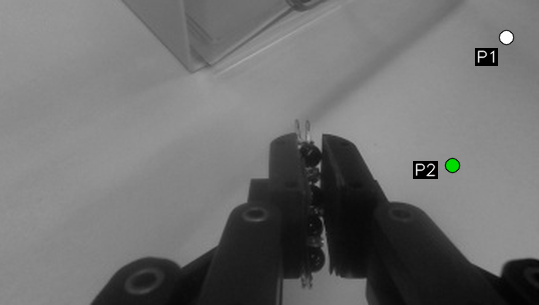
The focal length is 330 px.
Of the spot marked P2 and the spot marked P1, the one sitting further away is the spot marked P1.
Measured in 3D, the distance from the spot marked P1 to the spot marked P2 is 0.162 m.
